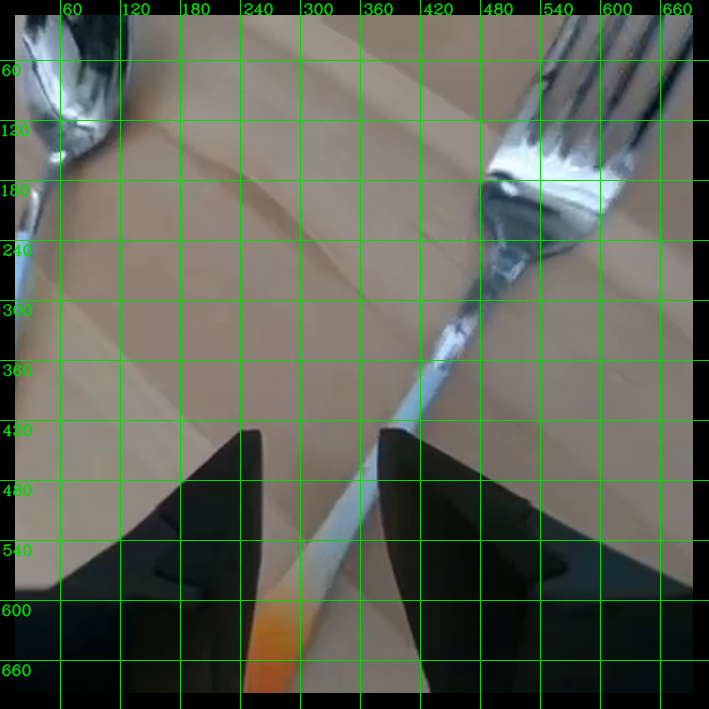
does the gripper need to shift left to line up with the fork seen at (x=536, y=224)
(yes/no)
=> No.
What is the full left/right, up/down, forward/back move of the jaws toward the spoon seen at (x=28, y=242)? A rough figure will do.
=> 69 millimetres to the left, 30 millimetres up, 50 millimetres forward.
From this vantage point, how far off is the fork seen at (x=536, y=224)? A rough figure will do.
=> 113 millimetres.
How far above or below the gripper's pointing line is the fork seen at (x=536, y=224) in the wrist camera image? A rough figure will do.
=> 39 millimetres up.
